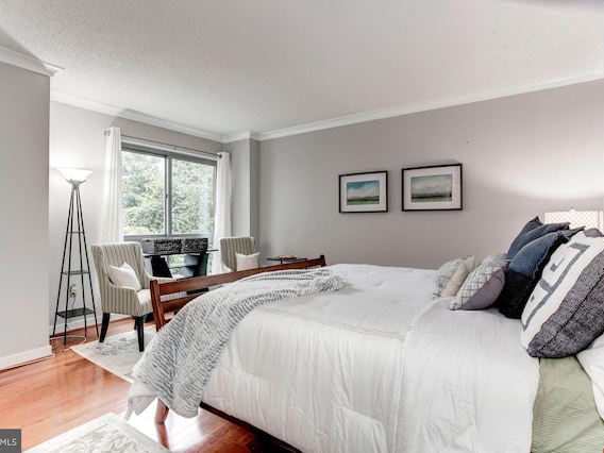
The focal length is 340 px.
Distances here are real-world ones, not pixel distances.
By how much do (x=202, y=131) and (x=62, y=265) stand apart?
2.60 meters

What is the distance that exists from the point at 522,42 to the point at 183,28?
250cm

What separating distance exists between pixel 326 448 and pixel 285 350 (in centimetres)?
40

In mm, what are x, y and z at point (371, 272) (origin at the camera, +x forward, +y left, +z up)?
(2823, -566, -379)

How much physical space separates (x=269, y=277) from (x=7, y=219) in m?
2.33

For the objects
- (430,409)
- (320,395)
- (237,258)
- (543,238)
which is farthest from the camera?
(237,258)

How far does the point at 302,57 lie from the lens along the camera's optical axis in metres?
2.83

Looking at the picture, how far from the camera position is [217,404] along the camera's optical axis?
1673mm

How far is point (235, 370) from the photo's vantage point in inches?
64.3

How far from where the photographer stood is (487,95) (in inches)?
143

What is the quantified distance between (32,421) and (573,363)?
2703 millimetres

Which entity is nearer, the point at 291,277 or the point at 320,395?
the point at 320,395

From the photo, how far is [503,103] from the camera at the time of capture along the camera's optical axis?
358 centimetres

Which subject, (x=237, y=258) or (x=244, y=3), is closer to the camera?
(x=244, y=3)

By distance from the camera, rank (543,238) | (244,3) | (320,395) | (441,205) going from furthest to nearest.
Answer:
(441,205) > (244,3) > (543,238) > (320,395)

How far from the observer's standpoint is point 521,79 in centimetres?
332

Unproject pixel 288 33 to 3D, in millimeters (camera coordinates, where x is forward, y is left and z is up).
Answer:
(2465, 99, 1395)

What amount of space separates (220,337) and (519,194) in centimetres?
331

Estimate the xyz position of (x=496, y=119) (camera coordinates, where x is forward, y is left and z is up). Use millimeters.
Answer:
(3620, -2002, 1106)

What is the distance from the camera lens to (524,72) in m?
3.19

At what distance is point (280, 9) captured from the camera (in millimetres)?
2186

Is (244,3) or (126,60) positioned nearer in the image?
(244,3)

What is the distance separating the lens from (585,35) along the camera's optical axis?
8.41 ft
